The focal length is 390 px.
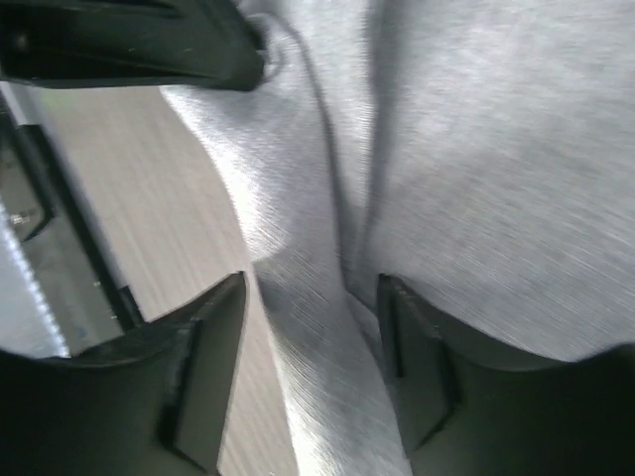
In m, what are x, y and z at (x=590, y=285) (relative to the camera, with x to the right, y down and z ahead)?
(0.081, 0.014, 0.115)

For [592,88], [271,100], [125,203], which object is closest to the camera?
[592,88]

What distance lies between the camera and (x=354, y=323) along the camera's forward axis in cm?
15.6

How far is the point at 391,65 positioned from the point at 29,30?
10.9 centimetres

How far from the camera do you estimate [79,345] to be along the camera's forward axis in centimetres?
33.4

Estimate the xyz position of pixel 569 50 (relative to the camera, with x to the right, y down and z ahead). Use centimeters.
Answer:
(6.7, -5.0, 10.3)

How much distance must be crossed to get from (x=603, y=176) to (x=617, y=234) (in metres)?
0.017

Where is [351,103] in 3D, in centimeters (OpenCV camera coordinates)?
(1.2, -4.9, 14.1)

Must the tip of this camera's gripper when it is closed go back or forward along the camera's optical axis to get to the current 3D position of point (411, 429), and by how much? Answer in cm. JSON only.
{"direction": "back", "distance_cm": 4.7}

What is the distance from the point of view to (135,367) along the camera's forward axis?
0.061m

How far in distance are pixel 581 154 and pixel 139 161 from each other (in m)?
0.212

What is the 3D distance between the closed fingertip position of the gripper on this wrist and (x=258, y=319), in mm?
66

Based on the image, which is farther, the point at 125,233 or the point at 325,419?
the point at 125,233

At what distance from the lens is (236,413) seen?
9.38 inches

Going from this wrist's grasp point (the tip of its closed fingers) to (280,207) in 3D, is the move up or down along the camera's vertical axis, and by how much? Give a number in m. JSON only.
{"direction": "up", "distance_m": 0.029}

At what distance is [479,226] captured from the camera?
0.420ft

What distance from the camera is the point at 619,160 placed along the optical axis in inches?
4.06

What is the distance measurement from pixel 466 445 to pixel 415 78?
10.6cm

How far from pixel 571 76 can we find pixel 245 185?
10.9cm

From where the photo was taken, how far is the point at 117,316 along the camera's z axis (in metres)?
0.289

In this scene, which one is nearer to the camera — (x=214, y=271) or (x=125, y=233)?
(x=214, y=271)

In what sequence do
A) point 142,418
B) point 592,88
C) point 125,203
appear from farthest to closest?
point 125,203, point 592,88, point 142,418

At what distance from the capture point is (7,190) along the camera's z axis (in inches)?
12.57

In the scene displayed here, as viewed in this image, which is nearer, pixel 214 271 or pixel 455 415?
pixel 455 415

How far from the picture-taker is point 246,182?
14.8 centimetres

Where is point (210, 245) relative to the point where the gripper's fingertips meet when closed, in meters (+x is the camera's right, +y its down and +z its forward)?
(-0.055, -0.014, 0.058)
